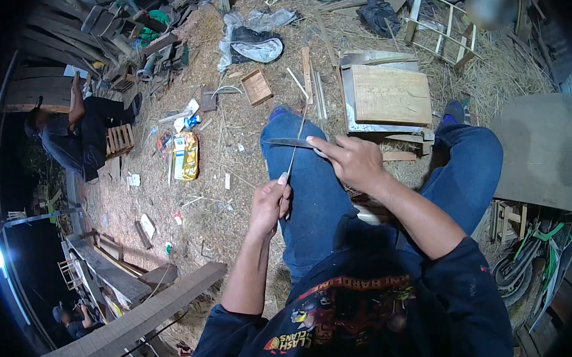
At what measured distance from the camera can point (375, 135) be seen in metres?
0.717

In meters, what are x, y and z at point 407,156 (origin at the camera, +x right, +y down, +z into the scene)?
(0.514, -0.093, 0.738)

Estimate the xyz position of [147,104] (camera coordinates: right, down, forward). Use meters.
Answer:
(-1.026, -0.549, 1.153)

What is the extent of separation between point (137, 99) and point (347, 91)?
5.113ft

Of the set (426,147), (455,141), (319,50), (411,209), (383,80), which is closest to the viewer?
(411,209)

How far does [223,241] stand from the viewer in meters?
1.013

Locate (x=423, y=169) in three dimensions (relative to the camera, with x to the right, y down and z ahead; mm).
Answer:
(614, -43, 750)

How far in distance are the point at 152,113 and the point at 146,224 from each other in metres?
0.831

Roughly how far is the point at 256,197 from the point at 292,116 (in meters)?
0.181

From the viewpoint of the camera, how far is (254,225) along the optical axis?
36.0cm

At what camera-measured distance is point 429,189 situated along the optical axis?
1.358 ft

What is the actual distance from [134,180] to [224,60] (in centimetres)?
116.3

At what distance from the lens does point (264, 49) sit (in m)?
0.850

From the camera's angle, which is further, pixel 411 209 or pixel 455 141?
pixel 455 141

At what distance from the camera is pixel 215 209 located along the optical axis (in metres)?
1.029

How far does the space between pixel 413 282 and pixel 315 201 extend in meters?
0.269

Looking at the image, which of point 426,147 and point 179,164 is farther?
point 179,164

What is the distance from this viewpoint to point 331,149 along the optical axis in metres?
0.356

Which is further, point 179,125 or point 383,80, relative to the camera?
point 179,125

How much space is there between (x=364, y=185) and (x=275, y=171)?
0.603 ft

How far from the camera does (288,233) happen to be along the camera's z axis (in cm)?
44.7

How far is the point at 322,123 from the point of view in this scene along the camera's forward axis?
86.1 centimetres

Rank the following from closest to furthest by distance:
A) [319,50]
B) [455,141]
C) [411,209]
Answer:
[411,209]
[455,141]
[319,50]
